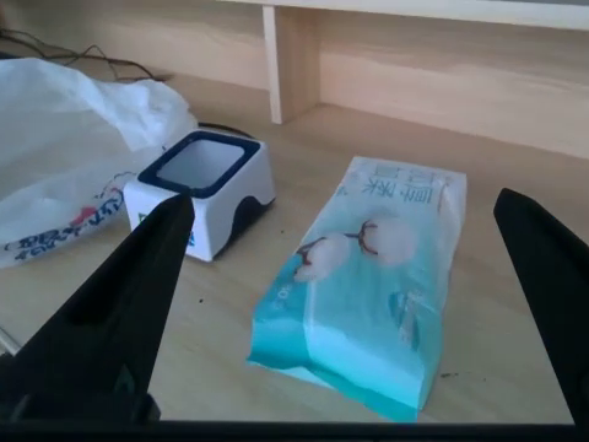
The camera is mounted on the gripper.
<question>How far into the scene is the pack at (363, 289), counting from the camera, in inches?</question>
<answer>About 9.6 in.</answer>
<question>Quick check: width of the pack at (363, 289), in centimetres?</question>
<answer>About 10.5 cm.</answer>
